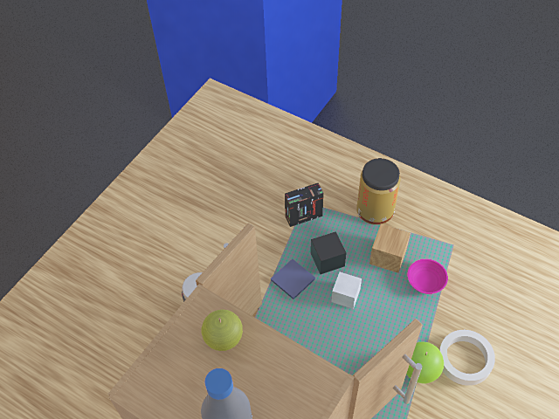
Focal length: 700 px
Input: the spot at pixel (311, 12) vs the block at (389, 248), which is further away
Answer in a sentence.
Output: The spot at pixel (311, 12) is further away.
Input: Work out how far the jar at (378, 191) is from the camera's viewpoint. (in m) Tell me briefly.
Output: Roughly 1.40 m.
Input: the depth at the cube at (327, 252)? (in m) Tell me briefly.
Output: Approximately 1.40 m.
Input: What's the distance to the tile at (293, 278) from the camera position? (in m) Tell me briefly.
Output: About 1.42 m from the camera.
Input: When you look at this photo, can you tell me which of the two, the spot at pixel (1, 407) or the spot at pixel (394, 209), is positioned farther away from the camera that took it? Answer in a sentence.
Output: It would be the spot at pixel (394, 209).
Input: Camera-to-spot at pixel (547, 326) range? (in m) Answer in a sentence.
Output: Its depth is about 1.36 m.
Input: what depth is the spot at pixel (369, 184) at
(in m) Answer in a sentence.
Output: It's roughly 1.40 m from the lens.
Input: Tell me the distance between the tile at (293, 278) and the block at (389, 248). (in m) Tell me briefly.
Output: Approximately 0.21 m.
